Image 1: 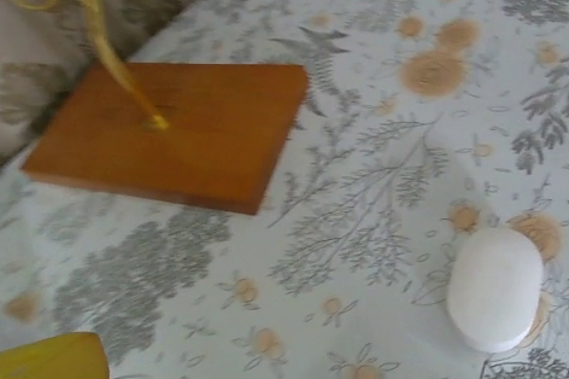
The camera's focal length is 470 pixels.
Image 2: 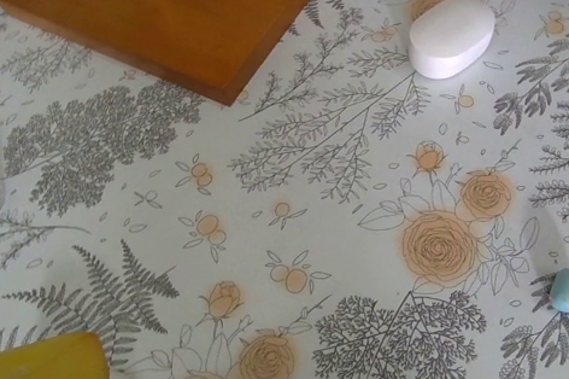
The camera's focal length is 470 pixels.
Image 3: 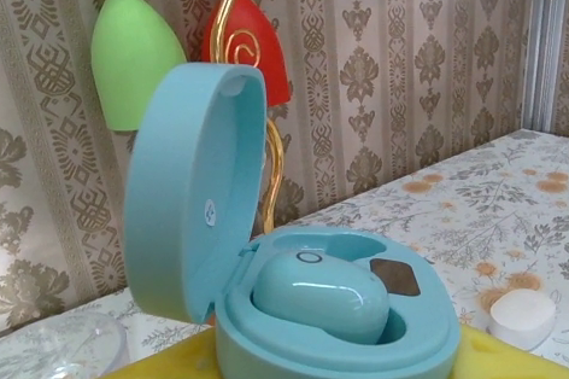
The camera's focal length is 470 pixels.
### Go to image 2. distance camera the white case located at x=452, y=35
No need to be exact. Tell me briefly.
I'd say 29 cm.

